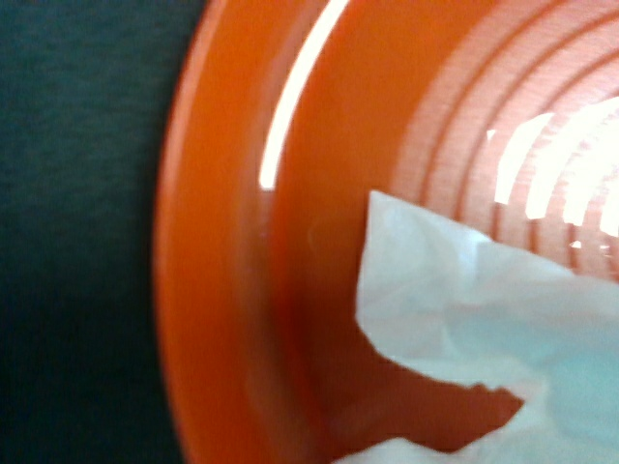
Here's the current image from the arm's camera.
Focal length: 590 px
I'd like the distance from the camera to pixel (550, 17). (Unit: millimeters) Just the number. 107
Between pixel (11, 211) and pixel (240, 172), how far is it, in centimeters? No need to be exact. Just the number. 4
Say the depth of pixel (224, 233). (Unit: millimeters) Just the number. 102
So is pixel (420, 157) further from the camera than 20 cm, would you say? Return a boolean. False
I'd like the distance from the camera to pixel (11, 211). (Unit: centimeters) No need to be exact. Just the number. 11
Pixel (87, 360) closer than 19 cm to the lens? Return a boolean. True
